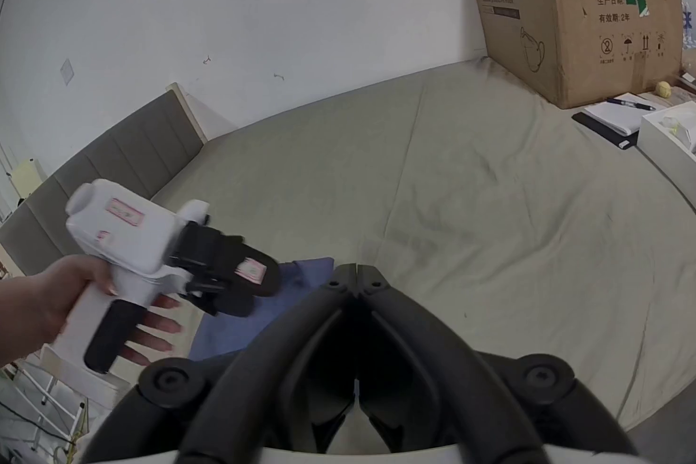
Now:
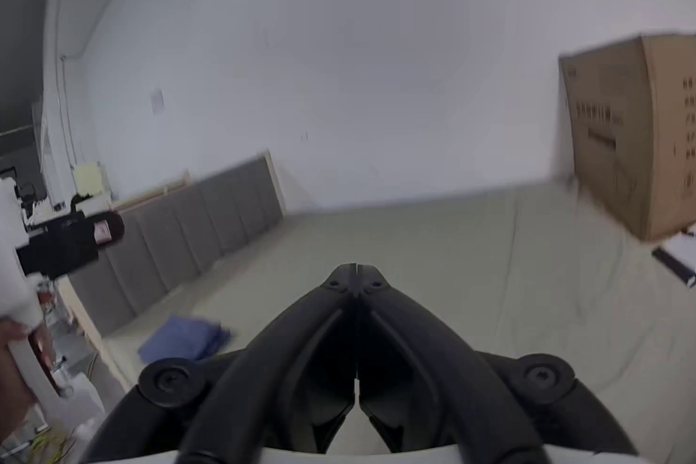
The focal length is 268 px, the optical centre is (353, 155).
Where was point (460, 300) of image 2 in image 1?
[360, 176]
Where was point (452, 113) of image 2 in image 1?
[349, 5]
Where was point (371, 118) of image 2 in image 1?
[267, 25]
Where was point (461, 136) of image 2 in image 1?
[361, 28]
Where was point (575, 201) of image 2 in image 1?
[485, 76]
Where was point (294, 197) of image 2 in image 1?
[210, 124]
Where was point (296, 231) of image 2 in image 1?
[213, 156]
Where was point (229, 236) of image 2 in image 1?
[152, 177]
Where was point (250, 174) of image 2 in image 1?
[160, 110]
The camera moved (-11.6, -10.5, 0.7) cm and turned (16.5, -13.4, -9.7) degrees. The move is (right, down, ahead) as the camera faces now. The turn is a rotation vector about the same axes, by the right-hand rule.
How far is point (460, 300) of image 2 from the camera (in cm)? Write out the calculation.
Same point in image 1: (360, 176)
Lens distortion: too large to triangulate
Depth ≈ 50.5 cm
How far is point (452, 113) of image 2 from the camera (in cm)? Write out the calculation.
Same point in image 1: (349, 5)
Lens distortion: too large to triangulate
Depth ≈ 108.3 cm
